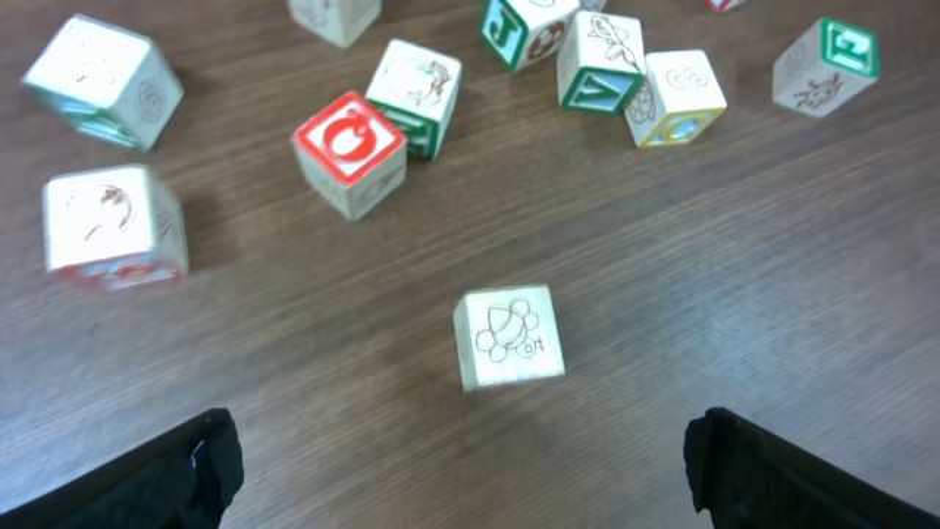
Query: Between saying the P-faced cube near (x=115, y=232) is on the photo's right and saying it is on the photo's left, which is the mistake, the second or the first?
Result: The first.
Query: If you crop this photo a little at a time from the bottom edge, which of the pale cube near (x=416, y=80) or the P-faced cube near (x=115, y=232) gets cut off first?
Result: The P-faced cube.
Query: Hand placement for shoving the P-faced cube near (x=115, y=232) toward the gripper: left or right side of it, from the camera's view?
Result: Left.
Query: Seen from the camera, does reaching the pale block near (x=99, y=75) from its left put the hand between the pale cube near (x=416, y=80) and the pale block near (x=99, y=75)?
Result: No.
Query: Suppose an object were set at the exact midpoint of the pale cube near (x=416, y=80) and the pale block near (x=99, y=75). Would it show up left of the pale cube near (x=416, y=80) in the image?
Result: Yes.
